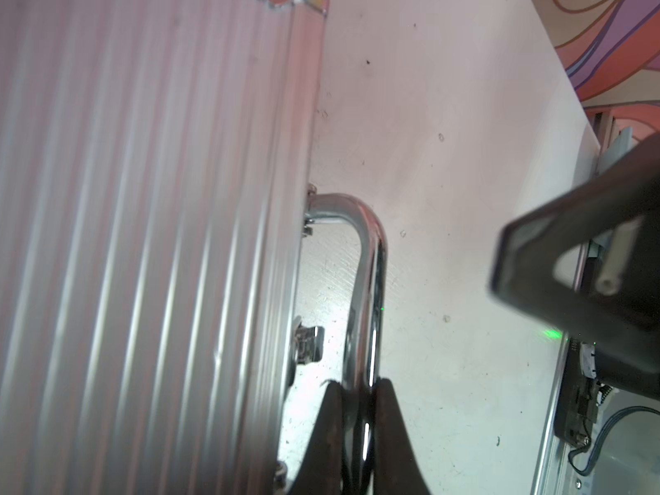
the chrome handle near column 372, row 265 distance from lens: 8.2 cm
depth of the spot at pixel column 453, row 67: 20.5 cm
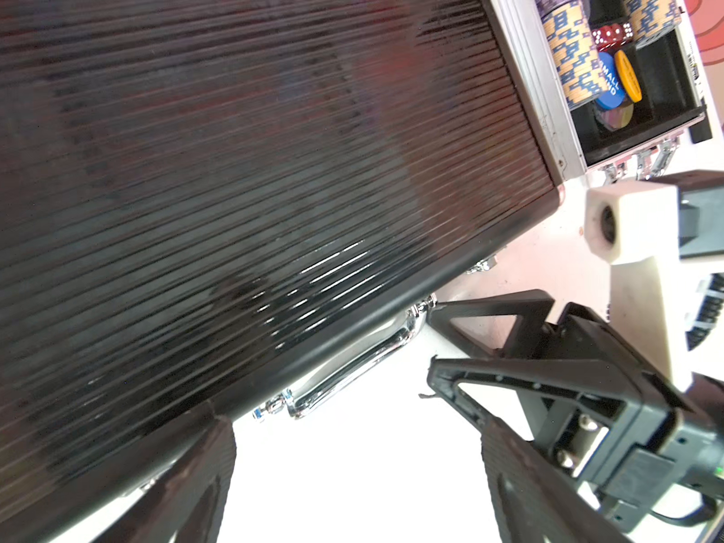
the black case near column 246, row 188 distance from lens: 11.9 cm
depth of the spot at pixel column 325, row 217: 13.1 cm
